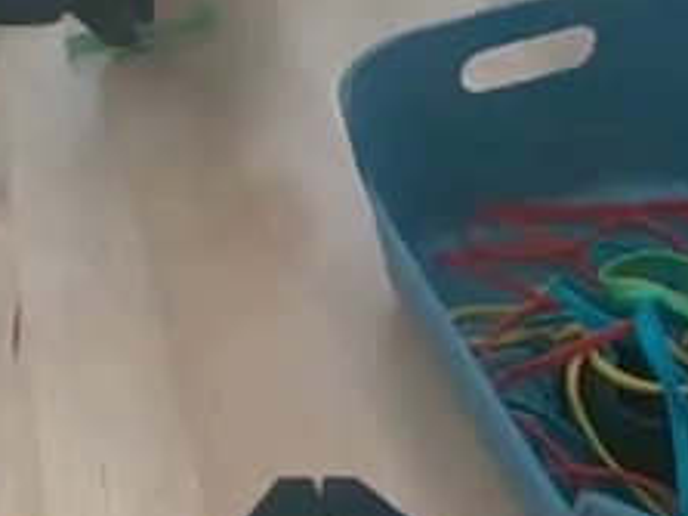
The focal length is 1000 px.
Give me the range from the camera to the surface at <461, 131>. In mm, please. Number only.
Answer:
349
Compare the depth of the surface at <121, 168> and the surface at <78, 412>. Which is farther?
Answer:
surface at <121, 168>
What's the range from the camera to the surface at <350, 220>, in mm? Number only.
Answer:
392
the camera and the surface at <575, 109> more than 800 millimeters apart? Return a boolean.
Answer:
False
Is the separation between the surface at <559, 248> and the camera under 480 millimeters? Return a boolean.
Answer:
True
Where along the depth axis is the surface at <53, 183>, counting from the camera, in mm? Number only.
Answer:
423
